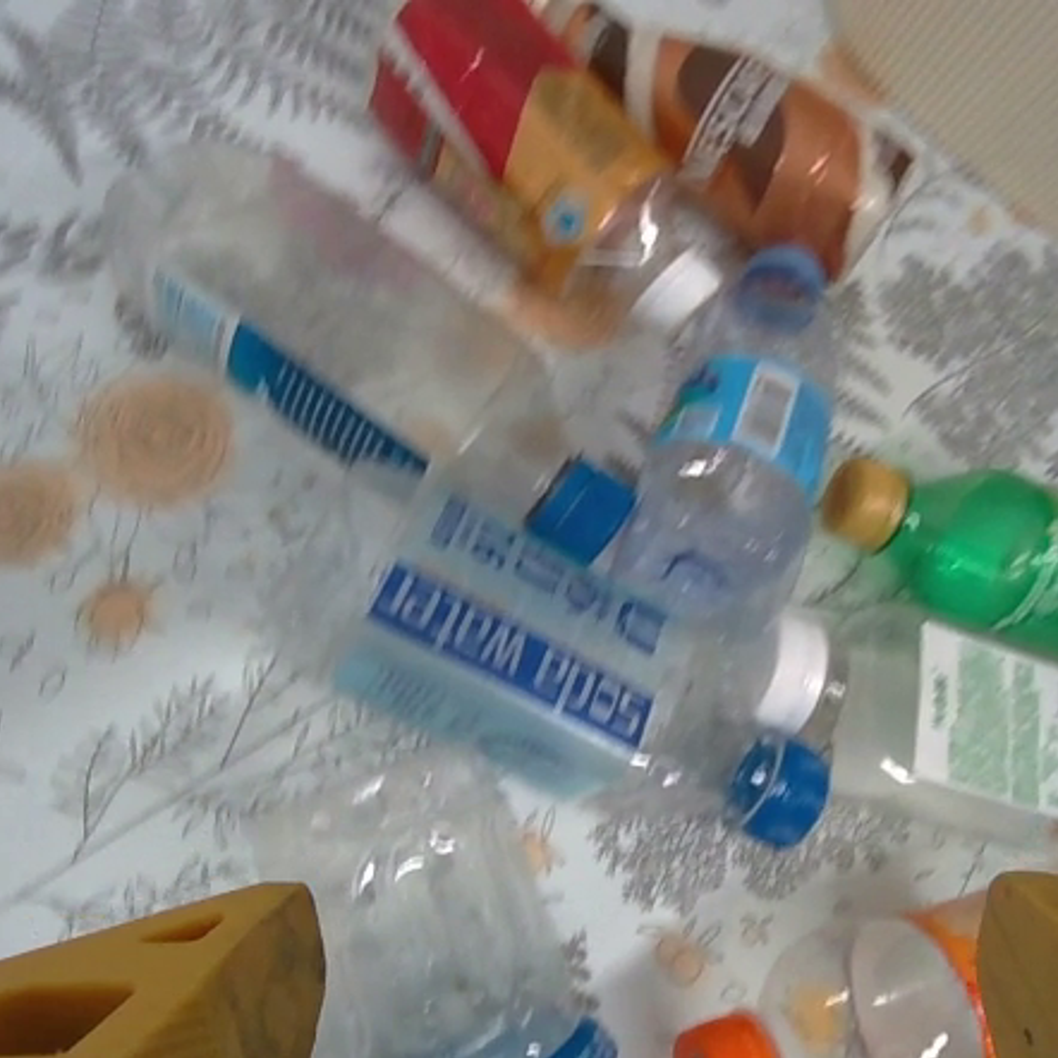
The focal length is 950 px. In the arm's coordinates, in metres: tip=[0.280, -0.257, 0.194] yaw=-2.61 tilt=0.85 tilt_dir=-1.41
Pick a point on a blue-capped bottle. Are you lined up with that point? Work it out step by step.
Blue-capped bottle: pixel (714, 539)
Going straight down, the gripper lands at: (420, 916)
Error right in the picture ≈ 0.073 m
Error up in the picture ≈ 0.099 m
Picture right, in the arm's axes = (cos(yaw), sin(yaw)) = (cos(-2.61), sin(-2.61)) = (-0.862, -0.507)
Picture up, in the arm's axes = (-sin(yaw), cos(yaw)) = (0.507, -0.862)
Move = error right × picture right + error up × picture up = 0.073 × (-0.862, -0.507) + 0.099 × (0.507, -0.862) = (-0.013, -0.122) m
Target = tip + move = (0.280, -0.257) + (-0.013, -0.122) = (0.267, -0.379) m
Distance to move = √((-0.013)² + (-0.122)²) = 0.123 m
Lined up (within 0.02 m)? 0.123 ≥ 0.02, so no
